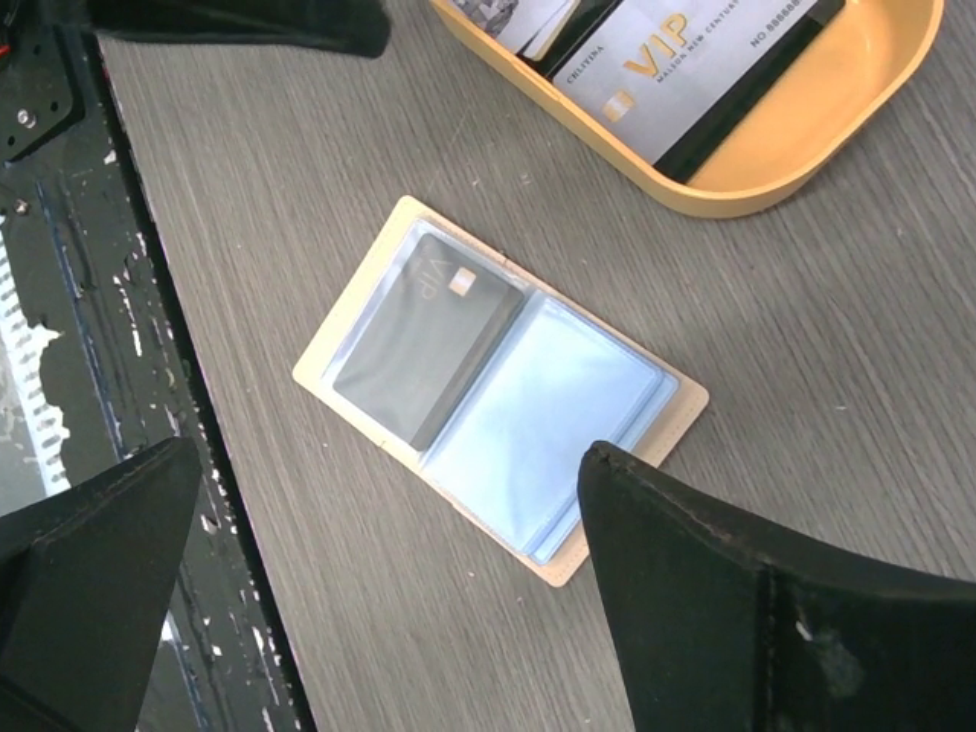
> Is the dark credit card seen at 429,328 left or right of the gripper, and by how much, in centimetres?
1.8cm to the right
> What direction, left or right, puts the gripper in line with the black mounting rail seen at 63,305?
left
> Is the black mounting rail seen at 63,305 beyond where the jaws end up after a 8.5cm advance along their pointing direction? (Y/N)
Y
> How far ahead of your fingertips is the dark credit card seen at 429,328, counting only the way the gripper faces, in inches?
4.8in
